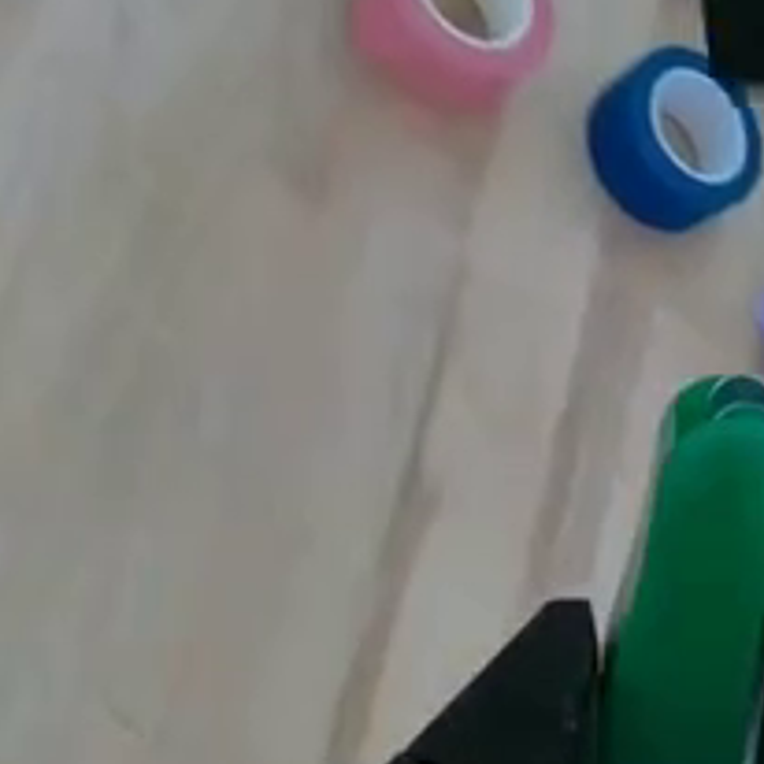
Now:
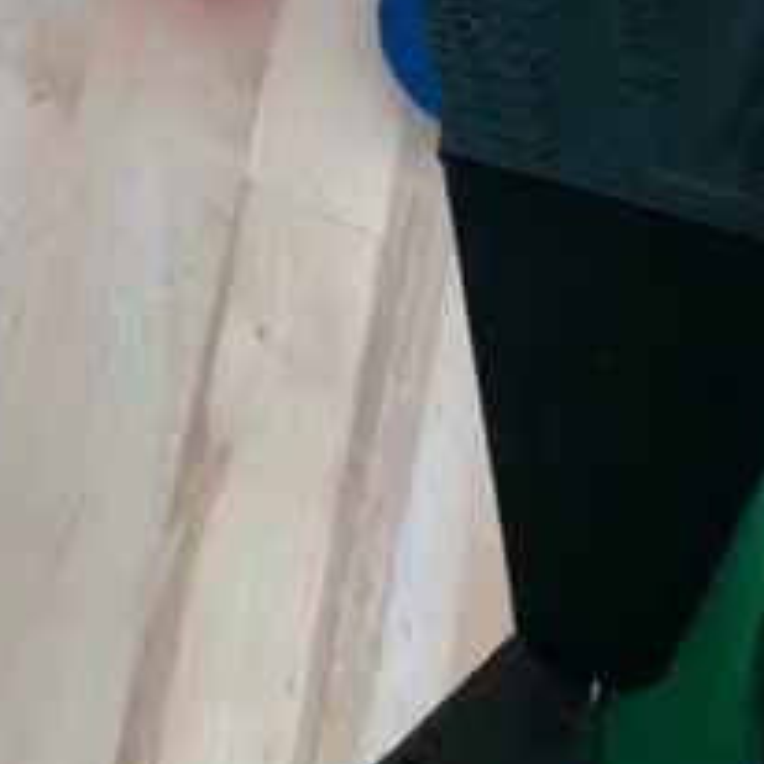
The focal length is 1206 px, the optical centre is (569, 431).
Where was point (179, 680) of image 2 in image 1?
[384, 698]
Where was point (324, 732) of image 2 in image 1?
hidden
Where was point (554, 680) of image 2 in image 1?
on the gripper
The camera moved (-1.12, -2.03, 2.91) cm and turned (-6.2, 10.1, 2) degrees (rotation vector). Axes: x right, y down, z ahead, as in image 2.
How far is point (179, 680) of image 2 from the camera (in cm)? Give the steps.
Same point in image 1: (384, 698)
Lens distortion: small
Without the rotation = (384, 698) rotated by (6.2, -10.1, -2) degrees = (171, 582)
Shift in y = 582 − 680 = -98 px
Pixels from centre = 582 − 431 = 151 px
Depth = (focal length × move down − pixels from centre × move ahead) / shift = (1206 × (-2.03) − 151 × 2.91) / (-98) = (-2448.18 − 439.41) / (-98) = -2887.59 / (-98) = 29.5 cm
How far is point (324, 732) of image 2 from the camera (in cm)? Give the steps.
Same point in image 1: hidden, so can't triangulate
Depth ≈ 32.2 cm
